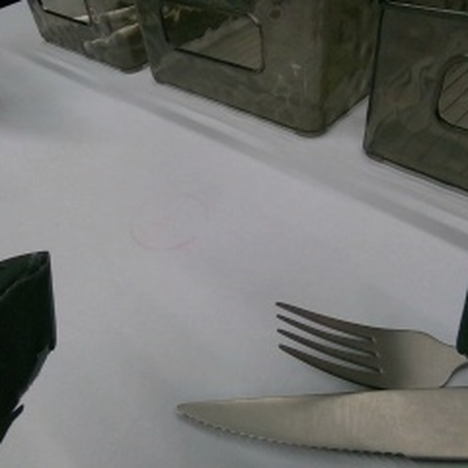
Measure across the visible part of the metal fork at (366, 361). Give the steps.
Real span ≈ 2.1 cm
Opposite edges: (362, 383), (373, 327)
Apparent span = √((373 − 362)² + (383 − 327)²) = 57 px
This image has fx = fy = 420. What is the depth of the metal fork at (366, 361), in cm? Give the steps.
Distance = focal length × real span ÷ apparent span = 420 × 2.1 ÷ 57 = 15.5 cm
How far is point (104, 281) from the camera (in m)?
0.192
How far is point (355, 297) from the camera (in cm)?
16.6
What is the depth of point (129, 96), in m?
0.307
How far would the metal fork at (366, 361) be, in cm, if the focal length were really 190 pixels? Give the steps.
Distance = focal length × real span ÷ apparent span = 190 × 2.1 ÷ 57 = 7.0 cm
